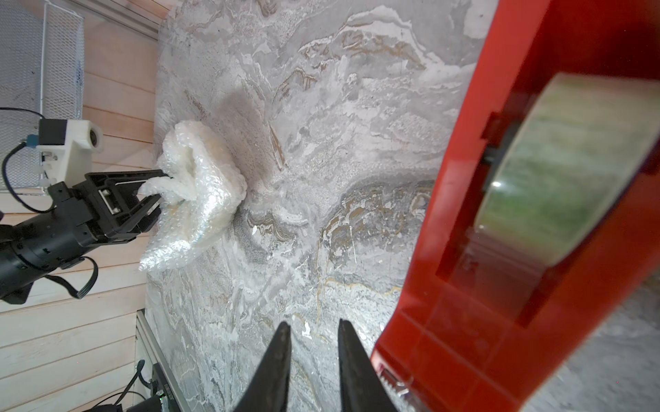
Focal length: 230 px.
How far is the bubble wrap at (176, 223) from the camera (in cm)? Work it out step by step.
True span ≈ 17.0 cm
Edges: (154, 270), (219, 138)
Span in the image = √((219 − 154)² + (270 − 138)²) = 147 px
Depth = focal length × true span / span in the image = 230 × 17.0 / 147 = 26.6 cm
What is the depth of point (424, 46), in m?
0.147
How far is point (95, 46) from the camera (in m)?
0.518
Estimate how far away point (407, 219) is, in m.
0.154
